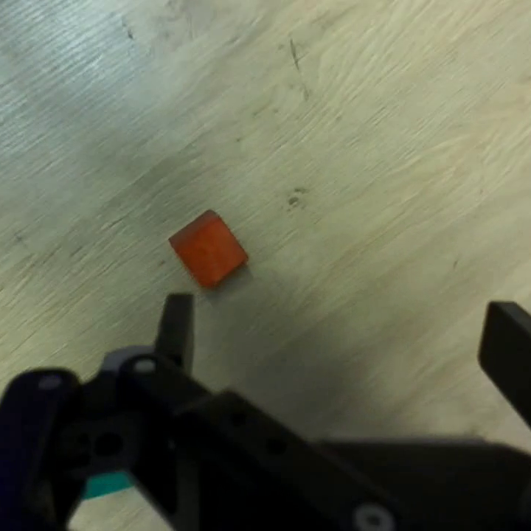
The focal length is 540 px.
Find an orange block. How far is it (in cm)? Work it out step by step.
Location: (207, 248)
Endpoints: (189, 223), (227, 275)
Size in the image = √((227 - 189)² + (275 - 223)²) = 64 px
Physical size ≈ 4.7 cm
Distance from the camera = focal length × physical size / size in the image = 540 × 4.7 / 64 = 39.7 cm
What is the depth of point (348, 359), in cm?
44.5
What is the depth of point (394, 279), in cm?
44.2
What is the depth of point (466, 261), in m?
0.45
